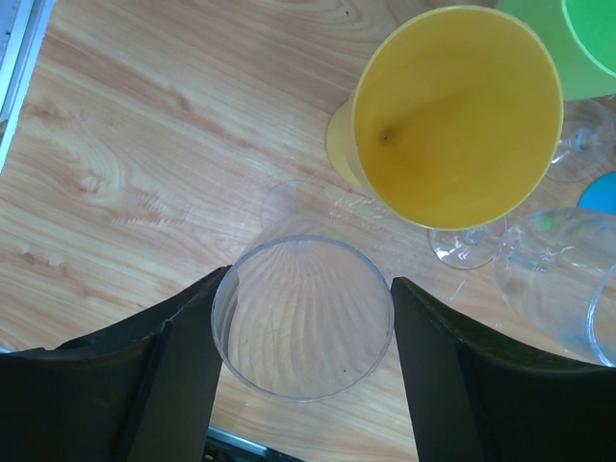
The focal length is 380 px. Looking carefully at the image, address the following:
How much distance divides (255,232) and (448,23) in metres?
0.215

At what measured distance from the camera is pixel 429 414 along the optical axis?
99mm

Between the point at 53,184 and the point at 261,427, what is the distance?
280 millimetres

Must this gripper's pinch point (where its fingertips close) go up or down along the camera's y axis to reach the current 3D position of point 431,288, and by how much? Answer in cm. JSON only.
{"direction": "down", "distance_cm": 2.9}

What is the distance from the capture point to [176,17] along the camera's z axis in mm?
283

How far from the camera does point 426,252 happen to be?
323 mm

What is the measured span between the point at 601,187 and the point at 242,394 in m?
0.363

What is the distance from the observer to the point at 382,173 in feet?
0.763

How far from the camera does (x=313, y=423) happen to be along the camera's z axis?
0.351m

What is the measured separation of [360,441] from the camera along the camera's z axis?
0.356m

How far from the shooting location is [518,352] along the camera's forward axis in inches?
2.99

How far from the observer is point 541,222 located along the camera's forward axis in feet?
0.626

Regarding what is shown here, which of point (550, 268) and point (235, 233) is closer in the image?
point (550, 268)

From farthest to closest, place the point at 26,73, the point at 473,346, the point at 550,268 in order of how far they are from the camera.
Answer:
the point at 26,73 > the point at 550,268 > the point at 473,346

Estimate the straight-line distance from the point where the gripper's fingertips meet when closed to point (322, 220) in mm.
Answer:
169

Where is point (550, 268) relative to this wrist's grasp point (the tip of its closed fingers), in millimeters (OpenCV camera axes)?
(107, -3, 18)

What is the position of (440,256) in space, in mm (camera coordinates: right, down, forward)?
(109, 19, 324)

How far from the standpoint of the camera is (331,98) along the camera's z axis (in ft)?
0.976

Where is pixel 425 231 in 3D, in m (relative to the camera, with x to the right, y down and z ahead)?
(0.095, -0.003, 0.320)

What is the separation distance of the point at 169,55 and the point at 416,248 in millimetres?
252

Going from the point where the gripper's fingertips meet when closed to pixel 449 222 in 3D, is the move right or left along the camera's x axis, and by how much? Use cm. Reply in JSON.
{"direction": "right", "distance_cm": 5.7}

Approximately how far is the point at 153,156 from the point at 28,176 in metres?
0.104

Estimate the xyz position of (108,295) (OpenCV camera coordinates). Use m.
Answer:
(-0.177, 0.053, 0.322)

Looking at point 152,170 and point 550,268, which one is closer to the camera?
point 550,268

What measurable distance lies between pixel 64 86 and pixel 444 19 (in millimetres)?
288

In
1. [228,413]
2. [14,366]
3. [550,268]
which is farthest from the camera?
[228,413]

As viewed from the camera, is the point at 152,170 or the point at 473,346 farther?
the point at 152,170
